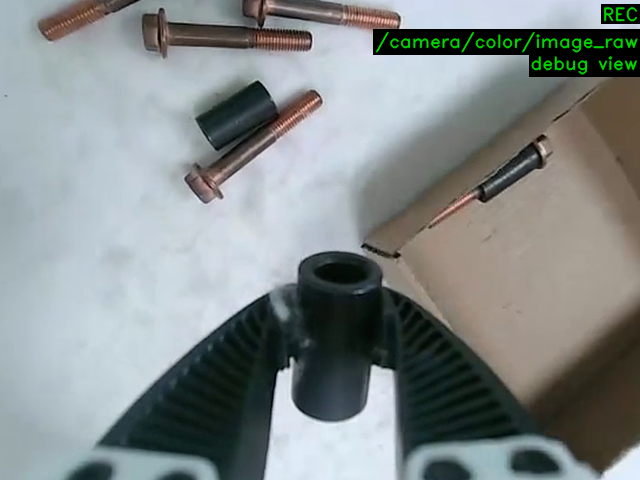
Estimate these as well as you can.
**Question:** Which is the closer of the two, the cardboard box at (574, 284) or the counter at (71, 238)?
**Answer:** counter

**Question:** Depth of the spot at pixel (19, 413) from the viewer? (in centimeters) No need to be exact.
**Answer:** 24

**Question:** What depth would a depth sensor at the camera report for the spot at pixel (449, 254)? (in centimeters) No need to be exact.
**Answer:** 27

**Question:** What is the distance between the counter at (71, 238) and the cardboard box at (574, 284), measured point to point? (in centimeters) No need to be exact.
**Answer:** 25

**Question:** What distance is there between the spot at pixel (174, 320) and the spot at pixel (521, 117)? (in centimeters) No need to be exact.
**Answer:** 20

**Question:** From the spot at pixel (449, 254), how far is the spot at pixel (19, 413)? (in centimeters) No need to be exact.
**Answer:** 21

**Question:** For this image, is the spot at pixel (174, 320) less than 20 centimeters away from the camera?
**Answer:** no

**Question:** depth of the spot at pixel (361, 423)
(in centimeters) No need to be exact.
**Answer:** 27

